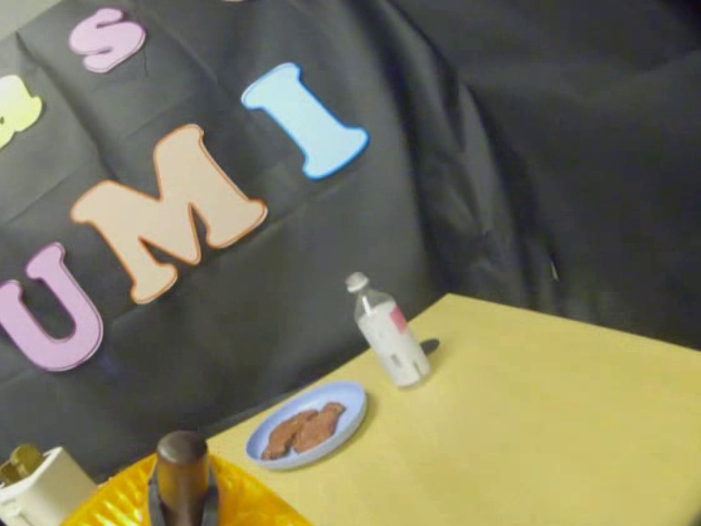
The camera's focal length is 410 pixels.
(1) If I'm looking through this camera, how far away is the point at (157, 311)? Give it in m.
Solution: 0.840 m
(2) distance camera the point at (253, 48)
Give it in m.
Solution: 0.851 m
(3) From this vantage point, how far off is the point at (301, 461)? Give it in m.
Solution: 0.466 m
